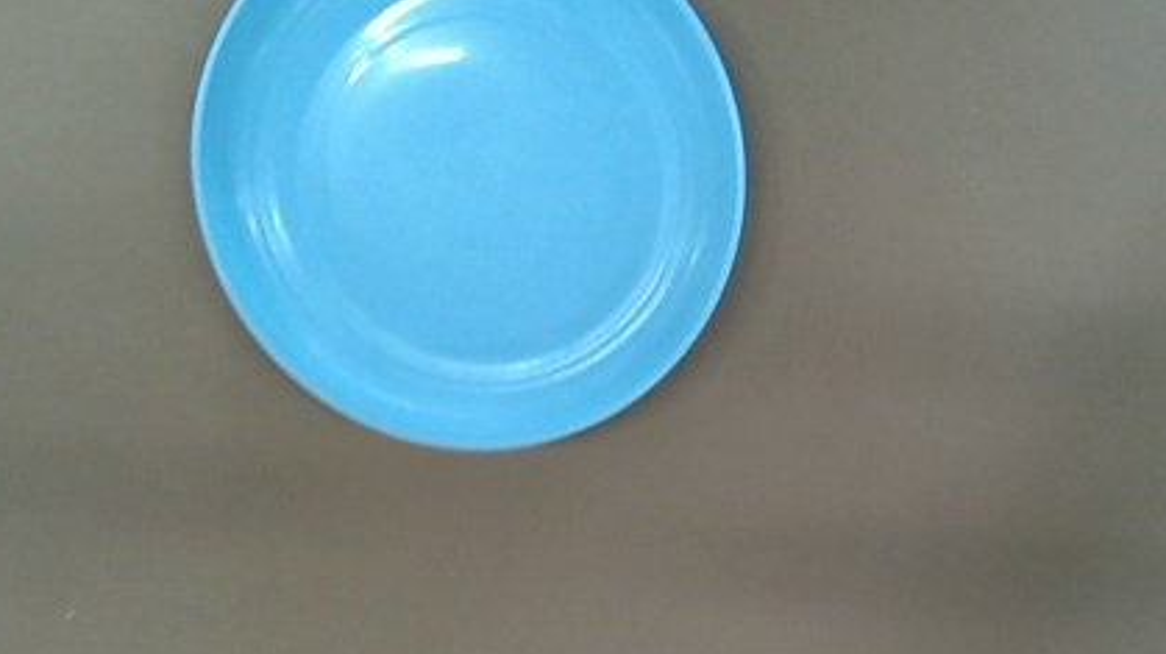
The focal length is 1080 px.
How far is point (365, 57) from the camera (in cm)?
39.3
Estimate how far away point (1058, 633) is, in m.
0.47
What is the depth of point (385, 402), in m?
0.42
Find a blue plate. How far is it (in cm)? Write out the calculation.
Location: (468, 137)
Endpoints: (193, 165), (744, 165)
Size in pixels = 744 - 193 = 551 px
Real size ≈ 20.1 cm
Depth = focal length · real size / size in pixels = 1080 · 20.1 / 551 = 39.4 cm
